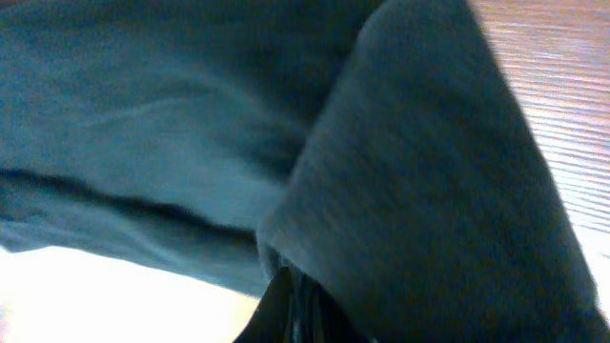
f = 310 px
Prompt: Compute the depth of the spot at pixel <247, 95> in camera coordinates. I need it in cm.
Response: Around 14.4 cm.

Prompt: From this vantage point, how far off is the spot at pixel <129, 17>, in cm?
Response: The depth is 14.6 cm.

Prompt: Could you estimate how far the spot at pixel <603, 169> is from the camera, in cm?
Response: Roughly 12.6 cm from the viewpoint.

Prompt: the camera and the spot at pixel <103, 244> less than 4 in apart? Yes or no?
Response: No

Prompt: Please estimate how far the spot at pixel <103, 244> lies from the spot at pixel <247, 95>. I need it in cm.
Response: Close to 15.8 cm.

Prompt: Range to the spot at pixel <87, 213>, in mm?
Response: It's 199 mm away.

